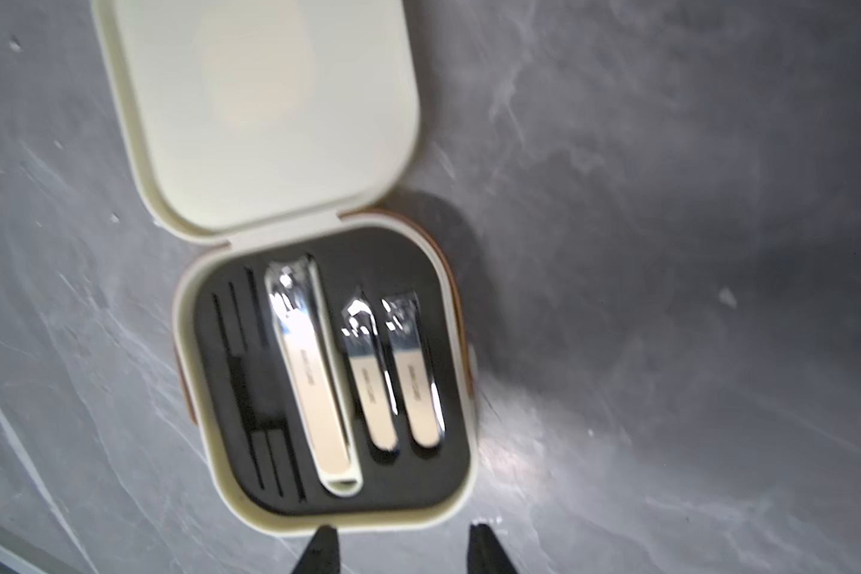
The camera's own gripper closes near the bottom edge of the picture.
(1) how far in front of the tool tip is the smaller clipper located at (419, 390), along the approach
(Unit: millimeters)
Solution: 52
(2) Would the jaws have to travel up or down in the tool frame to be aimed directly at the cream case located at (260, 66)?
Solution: up
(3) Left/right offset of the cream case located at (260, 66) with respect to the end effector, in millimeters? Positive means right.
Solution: -46
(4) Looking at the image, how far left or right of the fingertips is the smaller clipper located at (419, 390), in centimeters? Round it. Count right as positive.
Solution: 1
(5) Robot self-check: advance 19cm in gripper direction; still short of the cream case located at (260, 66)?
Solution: Nope.
